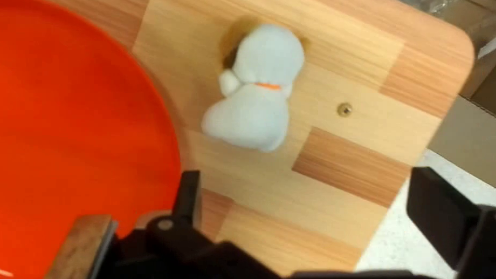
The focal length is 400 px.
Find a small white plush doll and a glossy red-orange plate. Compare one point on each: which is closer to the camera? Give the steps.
Small white plush doll: at (246, 119), depth ≈ 19.8 cm
Glossy red-orange plate: at (35, 138), depth ≈ 23.2 cm
Compare the depths: 19.8 < 23.2
Closer to the camera: small white plush doll
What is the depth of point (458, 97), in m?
0.49
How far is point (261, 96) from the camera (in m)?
0.20
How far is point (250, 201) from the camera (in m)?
0.24
